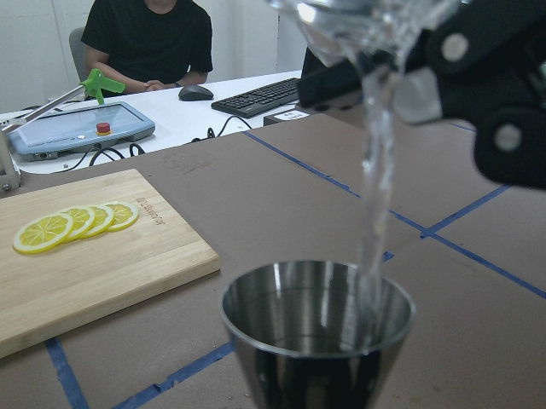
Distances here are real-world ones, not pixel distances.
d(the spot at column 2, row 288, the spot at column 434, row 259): 16.6 inches.
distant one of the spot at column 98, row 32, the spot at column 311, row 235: The spot at column 98, row 32.
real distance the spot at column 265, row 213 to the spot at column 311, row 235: 2.8 inches.
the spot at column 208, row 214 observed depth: 19.5 inches.
